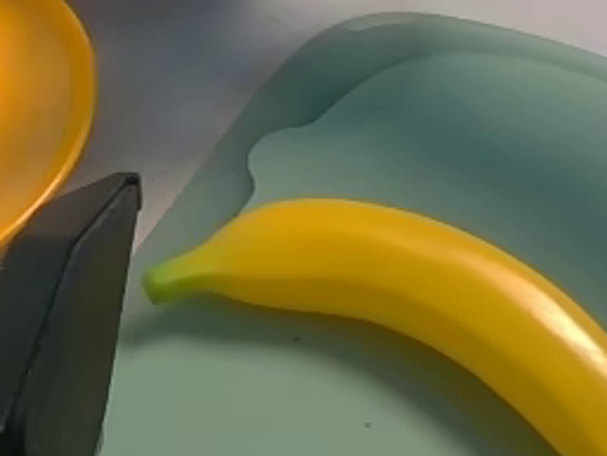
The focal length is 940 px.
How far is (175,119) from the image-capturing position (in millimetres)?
345

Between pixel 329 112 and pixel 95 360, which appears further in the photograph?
pixel 329 112

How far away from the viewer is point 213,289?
0.267 m

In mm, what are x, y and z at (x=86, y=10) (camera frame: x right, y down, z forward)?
(-90, -90, 384)

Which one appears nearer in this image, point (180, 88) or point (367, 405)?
point (367, 405)

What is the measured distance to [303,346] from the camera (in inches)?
10.97

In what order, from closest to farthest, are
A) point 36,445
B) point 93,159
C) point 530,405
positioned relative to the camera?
point 36,445 < point 530,405 < point 93,159

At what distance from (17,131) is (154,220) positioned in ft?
0.198

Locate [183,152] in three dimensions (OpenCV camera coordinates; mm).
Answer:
(-43, -27, 334)

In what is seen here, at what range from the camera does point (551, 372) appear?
0.238 metres

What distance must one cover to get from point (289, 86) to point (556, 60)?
11.1cm

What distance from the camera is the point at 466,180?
32.7cm

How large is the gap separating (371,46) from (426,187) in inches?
3.23

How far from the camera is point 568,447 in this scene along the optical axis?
23.8 cm

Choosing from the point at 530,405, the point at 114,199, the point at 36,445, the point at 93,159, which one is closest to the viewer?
the point at 36,445

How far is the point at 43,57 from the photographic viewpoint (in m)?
0.347

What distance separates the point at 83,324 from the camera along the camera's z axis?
4.14 inches

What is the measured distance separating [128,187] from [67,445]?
37 mm

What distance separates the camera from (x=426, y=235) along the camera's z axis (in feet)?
0.856

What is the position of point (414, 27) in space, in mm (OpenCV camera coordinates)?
(47, -85, 387)

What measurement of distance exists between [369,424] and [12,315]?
0.595 feet

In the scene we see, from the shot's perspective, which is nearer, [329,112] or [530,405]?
[530,405]

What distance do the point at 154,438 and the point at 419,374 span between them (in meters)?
0.077
